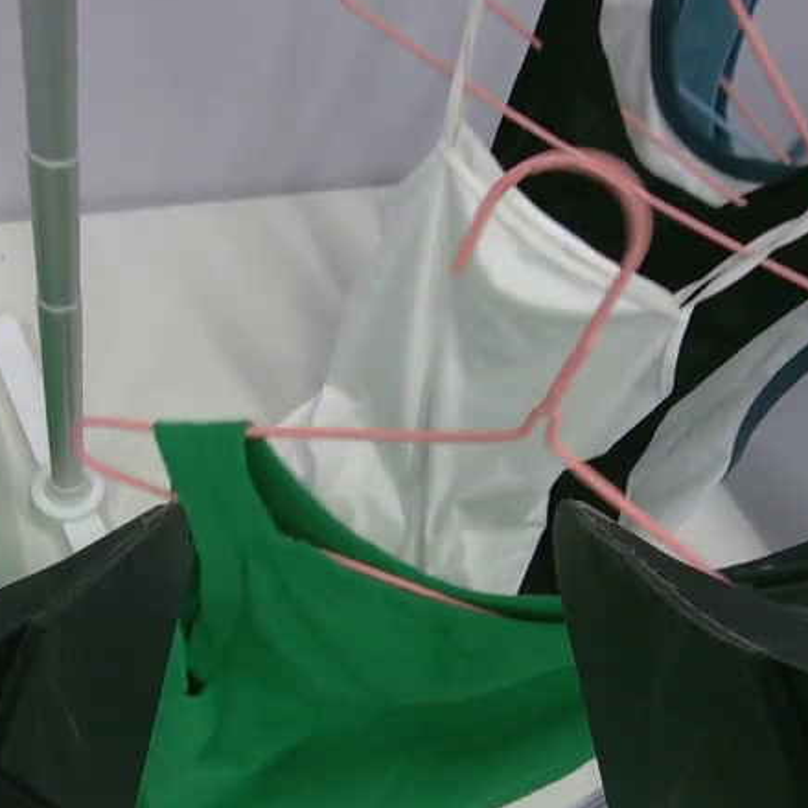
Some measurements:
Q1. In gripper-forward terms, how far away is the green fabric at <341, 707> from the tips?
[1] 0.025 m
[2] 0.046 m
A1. [2]

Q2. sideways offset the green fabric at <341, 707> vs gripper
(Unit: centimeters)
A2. Left by 1.3 cm.

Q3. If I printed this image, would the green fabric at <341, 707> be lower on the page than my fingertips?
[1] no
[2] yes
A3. [2]

